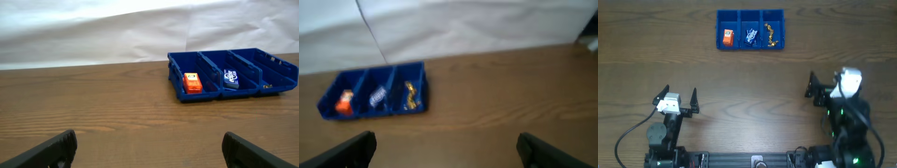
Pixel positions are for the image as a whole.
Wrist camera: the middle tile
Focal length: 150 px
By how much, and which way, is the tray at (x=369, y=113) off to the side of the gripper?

Left: 23.1 cm.

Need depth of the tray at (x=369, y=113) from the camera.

44.0 cm.

